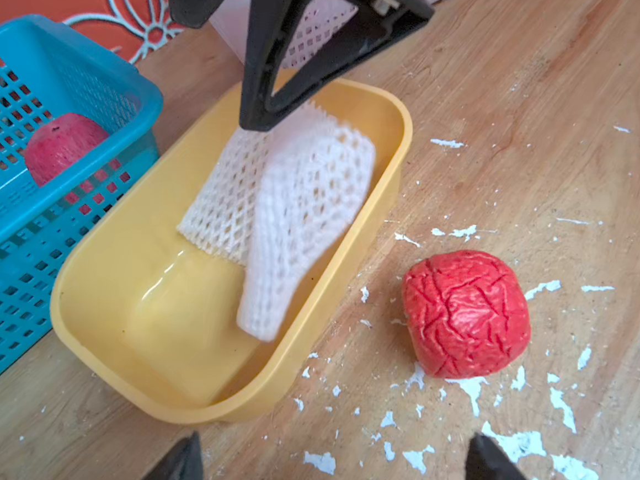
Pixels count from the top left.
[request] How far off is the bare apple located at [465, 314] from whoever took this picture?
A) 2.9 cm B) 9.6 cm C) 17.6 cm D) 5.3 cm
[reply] C
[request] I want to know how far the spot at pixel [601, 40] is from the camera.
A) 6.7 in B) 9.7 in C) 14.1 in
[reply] C
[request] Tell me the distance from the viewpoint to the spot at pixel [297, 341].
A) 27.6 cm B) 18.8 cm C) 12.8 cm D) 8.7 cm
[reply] B
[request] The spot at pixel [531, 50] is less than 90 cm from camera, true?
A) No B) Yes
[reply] B
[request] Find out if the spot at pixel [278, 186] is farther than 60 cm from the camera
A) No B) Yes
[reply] A
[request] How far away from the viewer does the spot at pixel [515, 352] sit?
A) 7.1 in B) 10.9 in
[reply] A
